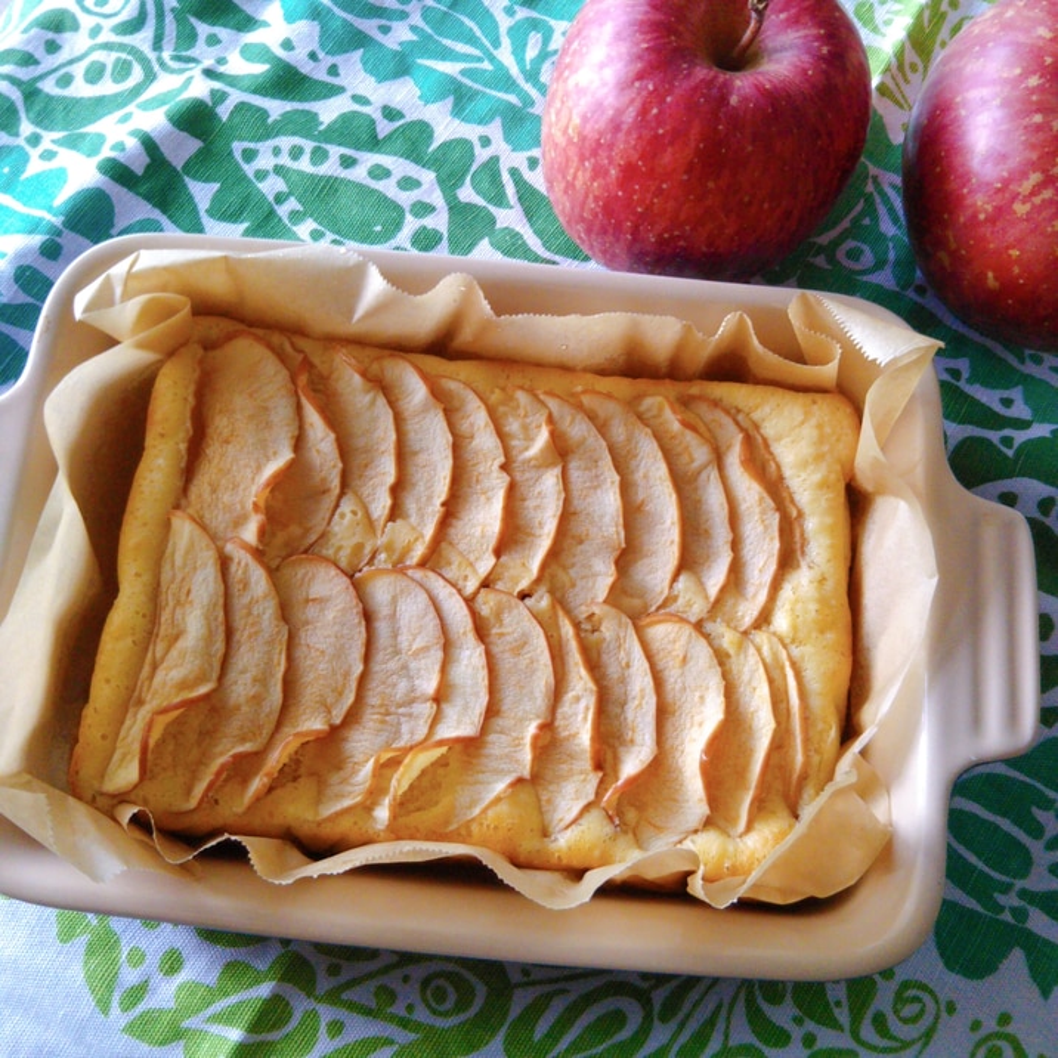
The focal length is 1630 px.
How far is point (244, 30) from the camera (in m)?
0.511
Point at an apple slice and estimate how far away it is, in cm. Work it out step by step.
Pixel: (175, 647)
Endpoints: (127, 789), (204, 529)
Apparent size = sqrt((204 - 127)**2 + (789 - 529)**2) = 271 px
True size ~ 6.7 cm
Distance from the camera = focal length * true size / apparent size = 1630 * 6.7 / 271 = 40.3 cm
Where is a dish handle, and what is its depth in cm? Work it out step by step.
Pixel: (984, 631)
Endpoints: (978, 498), (990, 758)
Apparent size = sqrt((990 - 978)**2 + (758 - 498)**2) = 260 px
True size ~ 6.6 cm
Distance from the camera = focal length * true size / apparent size = 1630 * 6.6 / 260 = 41.4 cm
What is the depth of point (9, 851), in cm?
38.0
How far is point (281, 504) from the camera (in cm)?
41.9
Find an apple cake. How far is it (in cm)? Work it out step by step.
Pixel: (472, 608)
Endpoints: (117, 596), (850, 613)
Apparent size = sqrt((850 - 117)**2 + (613 - 596)**2) = 733 px
True size ~ 18.6 cm
Distance from the camera = focal length * true size / apparent size = 1630 * 18.6 / 733 = 41.4 cm
